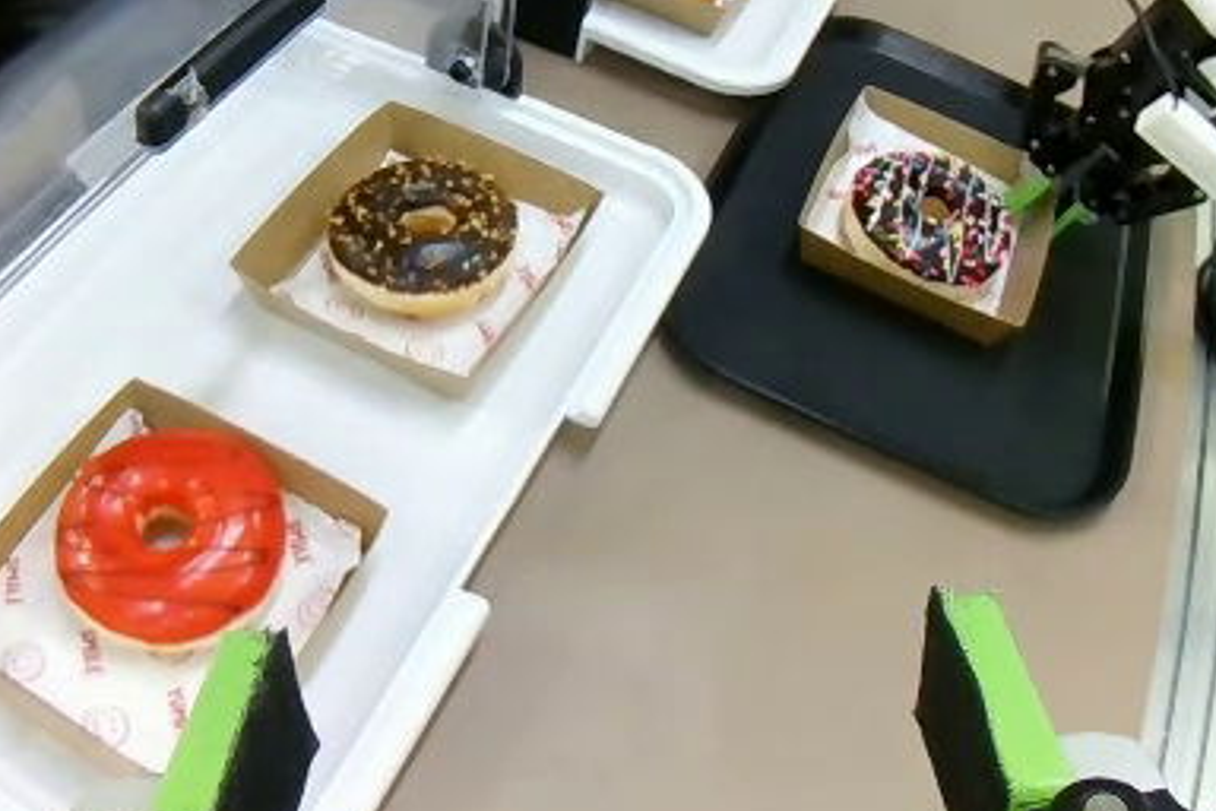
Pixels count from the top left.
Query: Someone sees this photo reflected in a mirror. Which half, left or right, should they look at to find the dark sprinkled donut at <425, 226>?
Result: right
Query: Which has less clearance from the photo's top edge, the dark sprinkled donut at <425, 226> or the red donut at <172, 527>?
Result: the dark sprinkled donut
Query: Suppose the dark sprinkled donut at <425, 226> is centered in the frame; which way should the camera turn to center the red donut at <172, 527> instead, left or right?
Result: left
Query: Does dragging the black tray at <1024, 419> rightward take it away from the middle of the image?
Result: yes
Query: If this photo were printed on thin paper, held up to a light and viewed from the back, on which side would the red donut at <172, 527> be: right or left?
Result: right
